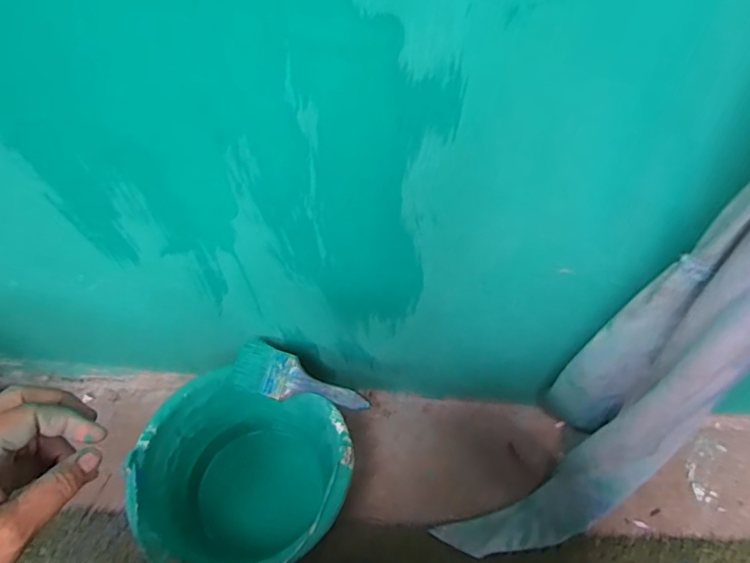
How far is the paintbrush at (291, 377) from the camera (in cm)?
65.4
